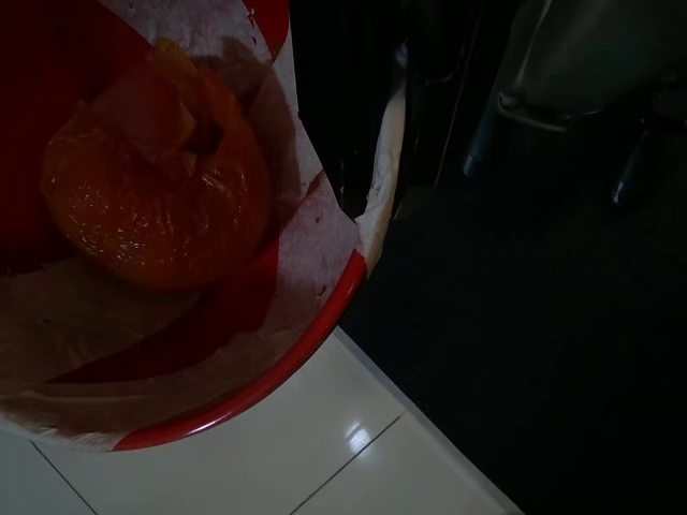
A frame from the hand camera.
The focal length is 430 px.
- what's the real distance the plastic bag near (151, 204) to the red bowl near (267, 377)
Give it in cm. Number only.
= 8.7
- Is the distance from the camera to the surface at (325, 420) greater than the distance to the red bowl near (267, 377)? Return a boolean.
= true
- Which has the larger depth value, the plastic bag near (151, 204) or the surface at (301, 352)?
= plastic bag near (151, 204)
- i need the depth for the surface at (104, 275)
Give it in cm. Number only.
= 18.9
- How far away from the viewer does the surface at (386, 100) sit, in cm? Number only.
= 6.8
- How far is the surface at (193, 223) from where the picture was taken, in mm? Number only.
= 163
